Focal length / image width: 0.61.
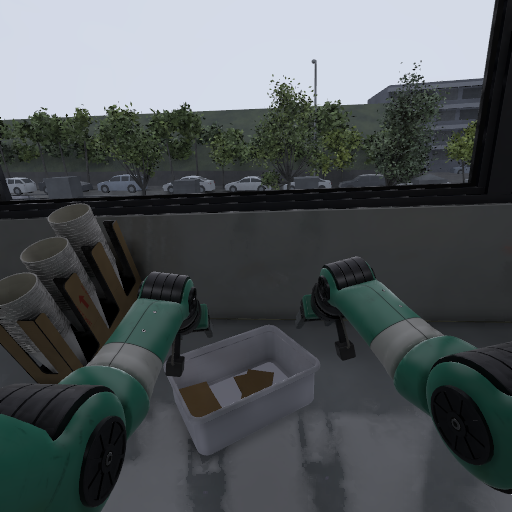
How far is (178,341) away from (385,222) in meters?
0.583

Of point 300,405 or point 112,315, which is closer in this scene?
point 300,405

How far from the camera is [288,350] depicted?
0.676m

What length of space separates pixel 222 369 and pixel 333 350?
0.271 m

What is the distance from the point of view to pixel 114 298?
0.787m

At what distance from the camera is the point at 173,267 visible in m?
0.908

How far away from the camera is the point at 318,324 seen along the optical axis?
0.884m

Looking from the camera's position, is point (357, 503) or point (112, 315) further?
point (112, 315)

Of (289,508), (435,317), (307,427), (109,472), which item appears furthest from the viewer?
(435,317)

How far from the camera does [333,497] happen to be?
0.445 meters

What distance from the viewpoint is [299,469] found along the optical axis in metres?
0.487

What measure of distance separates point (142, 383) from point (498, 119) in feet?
2.898

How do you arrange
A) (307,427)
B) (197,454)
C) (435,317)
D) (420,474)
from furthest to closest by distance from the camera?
(435,317) > (307,427) > (197,454) > (420,474)

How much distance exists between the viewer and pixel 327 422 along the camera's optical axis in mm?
568

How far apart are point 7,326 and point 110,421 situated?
0.493 metres

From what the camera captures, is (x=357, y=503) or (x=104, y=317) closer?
(x=357, y=503)

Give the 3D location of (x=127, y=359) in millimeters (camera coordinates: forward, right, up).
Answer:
(291, -117, -94)

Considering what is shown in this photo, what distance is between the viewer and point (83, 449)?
0.187 metres

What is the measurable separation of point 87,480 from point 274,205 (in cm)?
71.1

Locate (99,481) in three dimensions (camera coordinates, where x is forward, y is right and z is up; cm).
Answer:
(19.9, -9.7, -14.0)

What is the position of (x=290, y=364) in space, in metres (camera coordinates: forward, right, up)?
(0.680, 0.073, -0.231)

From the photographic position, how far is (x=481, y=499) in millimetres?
433

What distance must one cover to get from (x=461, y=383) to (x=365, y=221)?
627mm
